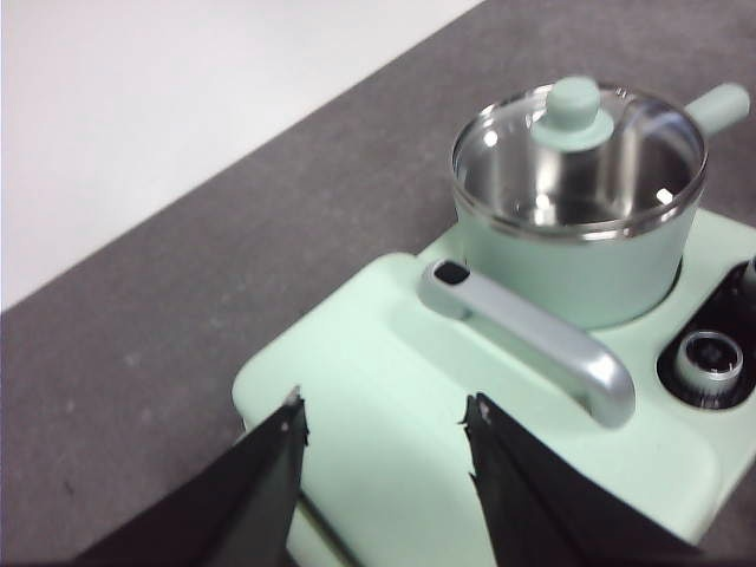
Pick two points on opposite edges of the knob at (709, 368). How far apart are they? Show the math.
Actual span ≈ 3.8 cm
Edges: (709, 331), (709, 395)
Apparent span = 395 - 331 = 64 px
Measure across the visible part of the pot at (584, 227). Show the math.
Actual span ≈ 15.5 cm
Edges: (470, 123), (692, 220)
Apparent span = √((692 - 470)² + (220 - 123)²) = 242 px
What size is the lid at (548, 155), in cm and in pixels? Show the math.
Actual span ≈ 15.2 cm
Edges: (453, 150), (703, 165)
Apparent span = √((703 - 453)² + (165 - 150)²) = 250 px
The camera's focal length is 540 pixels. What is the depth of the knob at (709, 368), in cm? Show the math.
Distance from the camera = focal length × actual span / apparent span = 540 × 3.8 / 64 = 32.1 cm
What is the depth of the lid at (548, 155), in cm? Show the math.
Distance from the camera = focal length × actual span / apparent span = 540 × 15.2 / 250 = 32.8 cm
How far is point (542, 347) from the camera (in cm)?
28.1
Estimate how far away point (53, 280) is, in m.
0.619
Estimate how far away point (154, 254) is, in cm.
61.4
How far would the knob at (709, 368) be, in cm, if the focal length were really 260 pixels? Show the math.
Distance from the camera = focal length × actual span / apparent span = 260 × 3.8 / 64 = 15.4 cm
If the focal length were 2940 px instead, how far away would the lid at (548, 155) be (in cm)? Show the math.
Distance from the camera = focal length × actual span / apparent span = 2940 × 15.2 / 250 = 178.8 cm
